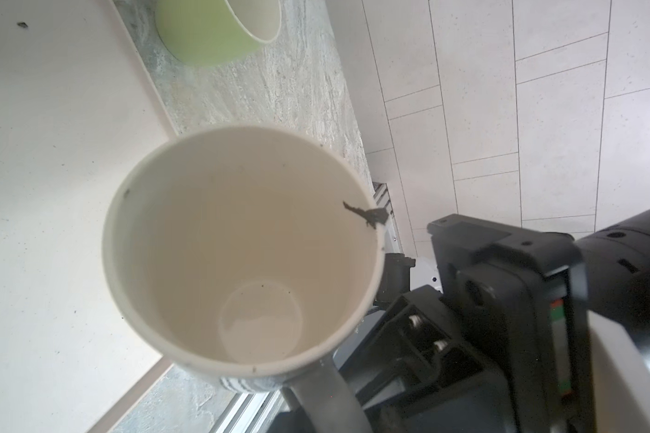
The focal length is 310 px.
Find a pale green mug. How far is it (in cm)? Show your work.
Location: (202, 16)
Opposite edges: (155, 10), (281, 10)
Size in the image = 281 - 155 = 126 px
Real size ≈ 11.8 cm
Distance = focal length * real size / size in the image = 310 * 11.8 / 126 = 29.0 cm
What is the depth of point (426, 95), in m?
0.659
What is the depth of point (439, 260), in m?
0.132
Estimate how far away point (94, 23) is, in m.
0.259
